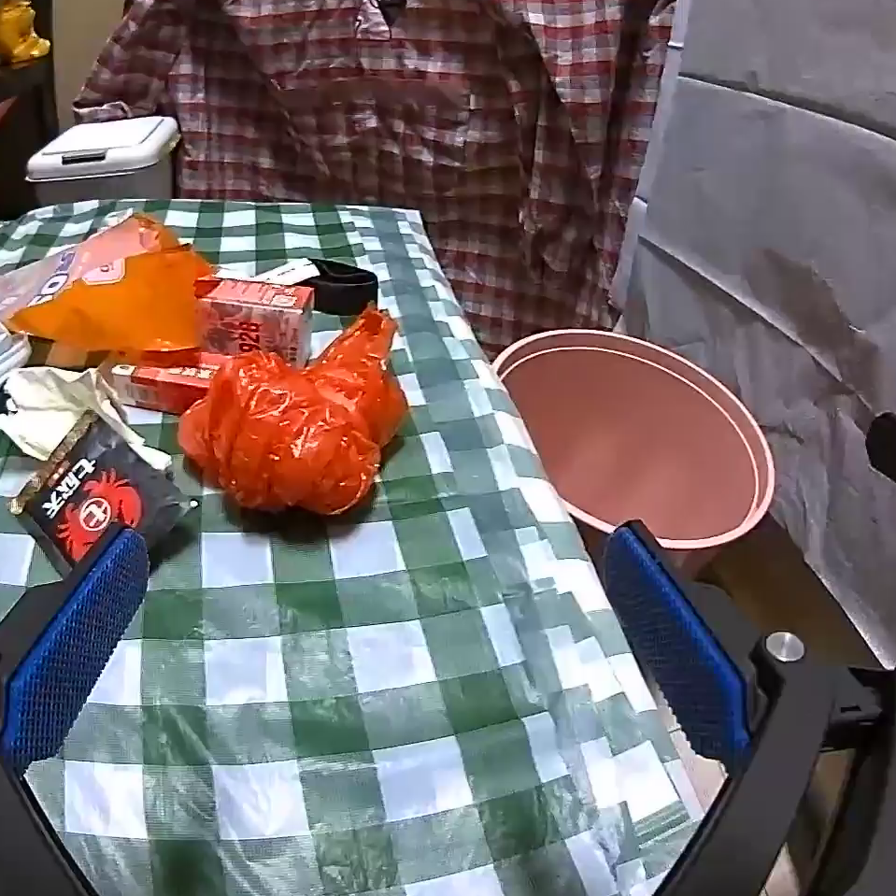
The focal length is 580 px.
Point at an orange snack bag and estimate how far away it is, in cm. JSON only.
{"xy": [281, 434], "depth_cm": 24.3}
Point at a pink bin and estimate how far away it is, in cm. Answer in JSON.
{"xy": [634, 431], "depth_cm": 53.2}
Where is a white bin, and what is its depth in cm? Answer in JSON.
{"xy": [94, 161], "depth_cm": 65.3}
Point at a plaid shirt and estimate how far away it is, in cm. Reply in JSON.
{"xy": [448, 43], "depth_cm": 69.9}
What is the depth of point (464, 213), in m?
0.830
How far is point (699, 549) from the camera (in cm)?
30.9
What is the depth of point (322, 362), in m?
0.314
